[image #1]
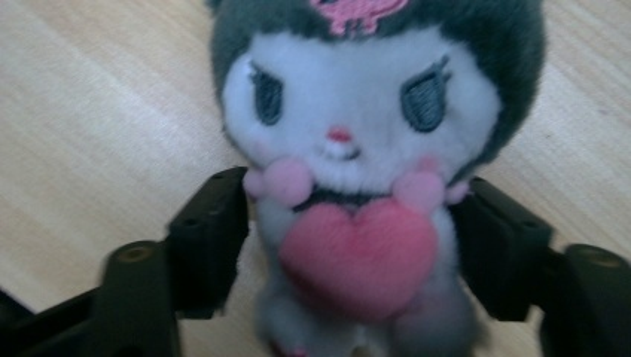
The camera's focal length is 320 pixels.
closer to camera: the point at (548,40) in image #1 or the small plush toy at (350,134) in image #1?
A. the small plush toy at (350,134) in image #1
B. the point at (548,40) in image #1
A
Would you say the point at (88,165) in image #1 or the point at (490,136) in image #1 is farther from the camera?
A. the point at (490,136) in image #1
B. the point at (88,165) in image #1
B
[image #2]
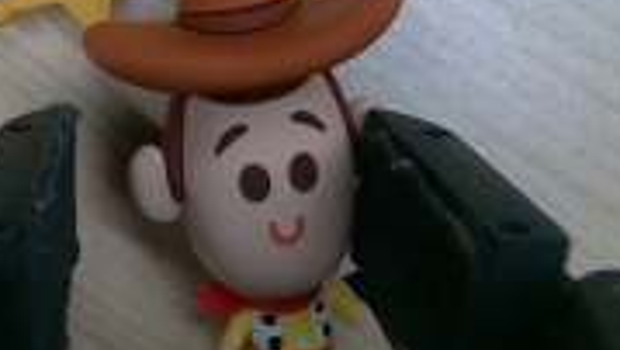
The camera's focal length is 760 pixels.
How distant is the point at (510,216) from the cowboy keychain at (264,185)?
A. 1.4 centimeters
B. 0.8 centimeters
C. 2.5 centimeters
C
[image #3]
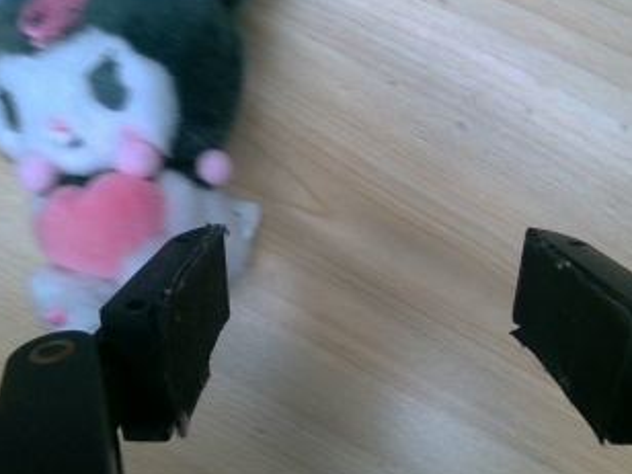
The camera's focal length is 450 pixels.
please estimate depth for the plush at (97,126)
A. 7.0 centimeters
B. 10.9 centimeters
B
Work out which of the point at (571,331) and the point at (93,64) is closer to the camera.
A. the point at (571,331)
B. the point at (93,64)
A
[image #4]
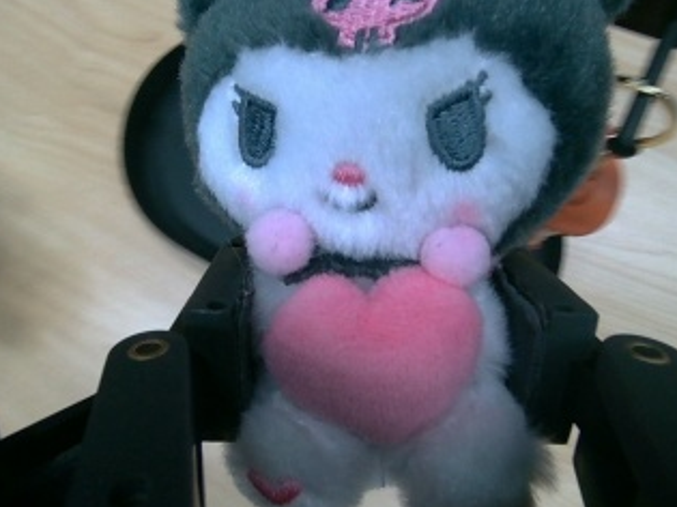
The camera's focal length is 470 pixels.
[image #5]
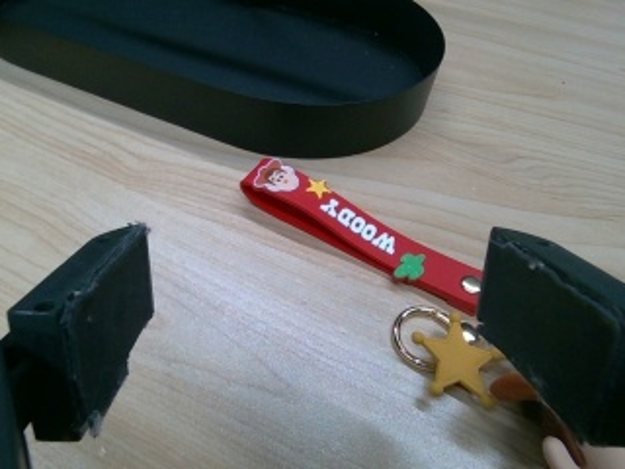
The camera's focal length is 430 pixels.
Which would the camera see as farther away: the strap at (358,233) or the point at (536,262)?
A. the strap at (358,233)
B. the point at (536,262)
A
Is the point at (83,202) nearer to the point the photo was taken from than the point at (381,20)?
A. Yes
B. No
A
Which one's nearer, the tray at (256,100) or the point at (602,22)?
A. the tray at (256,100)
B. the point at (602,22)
A
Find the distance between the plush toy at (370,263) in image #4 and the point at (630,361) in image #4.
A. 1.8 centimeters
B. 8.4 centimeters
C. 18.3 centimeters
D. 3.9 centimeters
D
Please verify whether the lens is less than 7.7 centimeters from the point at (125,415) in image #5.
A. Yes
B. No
B
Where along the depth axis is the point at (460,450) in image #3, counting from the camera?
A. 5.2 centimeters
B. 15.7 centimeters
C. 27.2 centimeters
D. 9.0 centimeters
B
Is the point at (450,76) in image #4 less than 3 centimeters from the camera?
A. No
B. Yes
A
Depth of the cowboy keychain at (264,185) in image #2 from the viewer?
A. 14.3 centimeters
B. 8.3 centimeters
B
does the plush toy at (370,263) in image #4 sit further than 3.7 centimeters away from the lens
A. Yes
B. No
A
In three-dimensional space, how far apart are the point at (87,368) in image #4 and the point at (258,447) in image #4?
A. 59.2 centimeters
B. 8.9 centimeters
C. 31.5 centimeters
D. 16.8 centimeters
C
